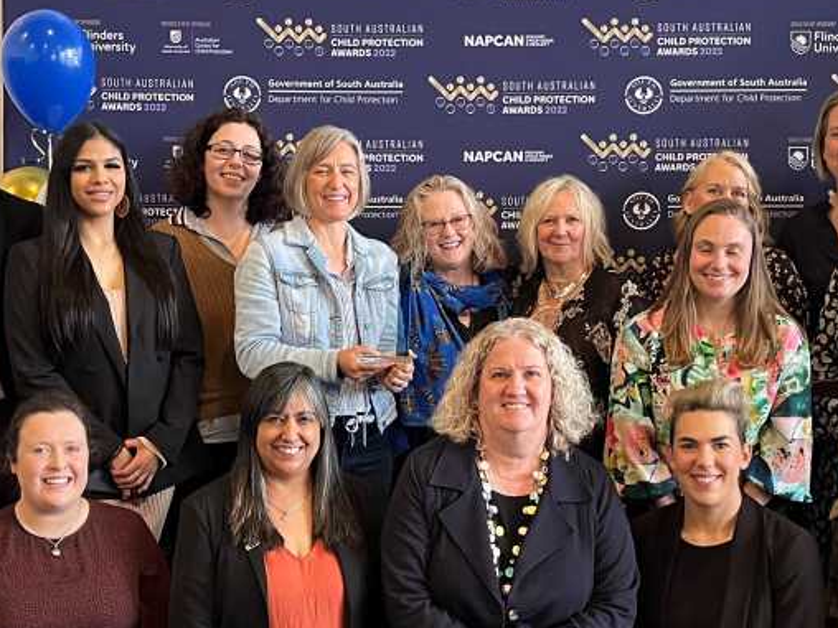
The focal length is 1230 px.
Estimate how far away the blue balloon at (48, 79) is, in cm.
375.0
